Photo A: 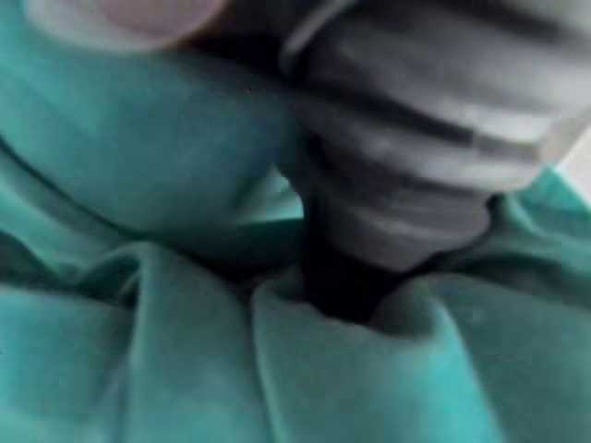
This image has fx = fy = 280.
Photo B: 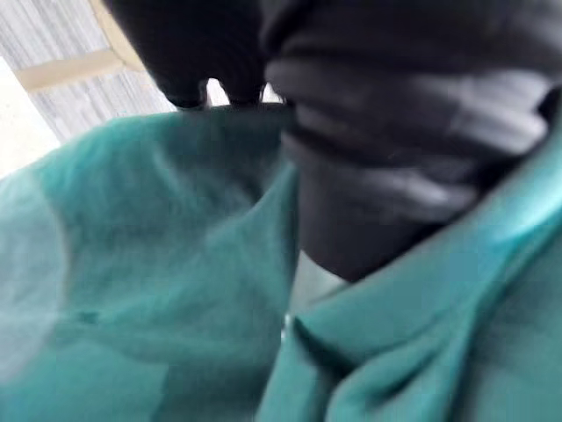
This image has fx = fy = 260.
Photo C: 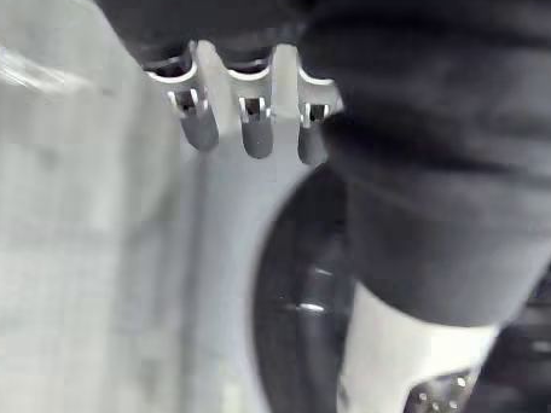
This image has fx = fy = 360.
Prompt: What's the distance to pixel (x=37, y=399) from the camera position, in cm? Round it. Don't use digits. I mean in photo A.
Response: Four centimetres.

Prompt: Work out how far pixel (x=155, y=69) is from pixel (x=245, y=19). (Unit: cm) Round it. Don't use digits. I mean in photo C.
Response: Seven centimetres.

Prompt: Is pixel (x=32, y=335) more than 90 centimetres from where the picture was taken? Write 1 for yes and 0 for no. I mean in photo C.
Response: 0

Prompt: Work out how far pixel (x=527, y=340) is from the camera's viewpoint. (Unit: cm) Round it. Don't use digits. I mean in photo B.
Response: Six centimetres.

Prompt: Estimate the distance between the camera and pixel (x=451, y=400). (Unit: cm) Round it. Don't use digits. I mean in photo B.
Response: Five centimetres.

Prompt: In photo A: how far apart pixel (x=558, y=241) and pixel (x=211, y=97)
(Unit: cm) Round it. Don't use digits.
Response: Ten centimetres.

